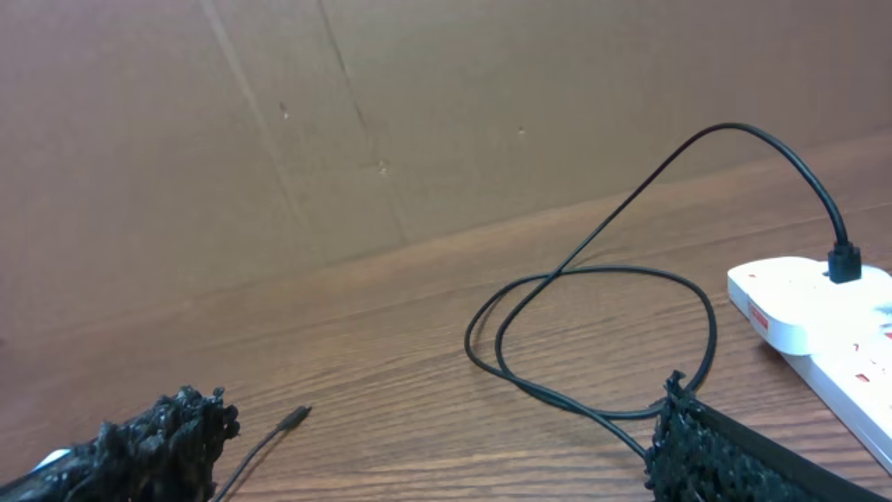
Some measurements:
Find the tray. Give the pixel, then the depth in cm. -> Not in the image.
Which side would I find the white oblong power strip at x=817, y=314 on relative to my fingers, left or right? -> right
